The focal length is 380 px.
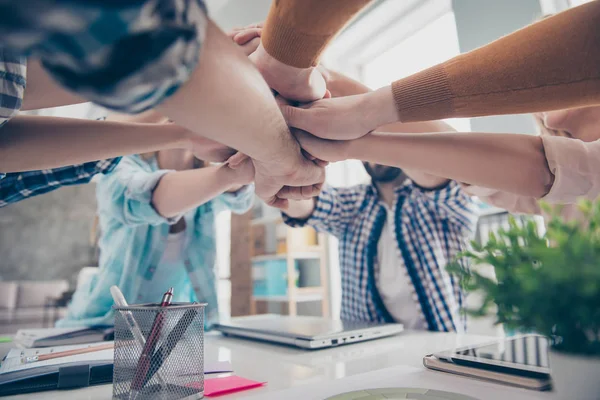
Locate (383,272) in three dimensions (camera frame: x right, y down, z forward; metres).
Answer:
(0.26, 0.22, 1.17)

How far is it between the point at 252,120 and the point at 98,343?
57cm

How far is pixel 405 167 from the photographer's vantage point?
2.32 ft

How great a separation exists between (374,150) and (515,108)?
0.24m

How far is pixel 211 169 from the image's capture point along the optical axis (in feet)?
2.99

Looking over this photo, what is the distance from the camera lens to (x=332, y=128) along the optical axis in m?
0.66

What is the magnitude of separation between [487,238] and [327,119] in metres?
0.39

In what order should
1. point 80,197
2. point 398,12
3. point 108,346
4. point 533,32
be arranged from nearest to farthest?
1. point 533,32
2. point 108,346
3. point 398,12
4. point 80,197

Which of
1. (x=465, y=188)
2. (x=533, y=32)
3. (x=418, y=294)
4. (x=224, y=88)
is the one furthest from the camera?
(x=418, y=294)

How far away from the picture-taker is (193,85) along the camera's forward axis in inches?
13.4

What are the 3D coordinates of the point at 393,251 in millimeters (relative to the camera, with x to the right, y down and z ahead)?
(287, 158, 1163)

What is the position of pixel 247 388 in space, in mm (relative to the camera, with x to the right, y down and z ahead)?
(-66, 238, 479)

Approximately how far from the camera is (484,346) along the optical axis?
0.59 meters

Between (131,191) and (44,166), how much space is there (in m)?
0.40

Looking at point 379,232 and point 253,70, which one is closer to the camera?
point 253,70

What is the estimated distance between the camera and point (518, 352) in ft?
1.79

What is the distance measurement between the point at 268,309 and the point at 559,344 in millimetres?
3352

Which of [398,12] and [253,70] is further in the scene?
[398,12]

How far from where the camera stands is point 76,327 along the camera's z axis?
99 centimetres

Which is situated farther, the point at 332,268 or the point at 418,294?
the point at 332,268

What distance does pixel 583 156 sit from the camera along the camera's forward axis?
0.59m

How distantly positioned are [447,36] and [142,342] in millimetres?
2375

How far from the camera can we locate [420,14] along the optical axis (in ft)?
7.47
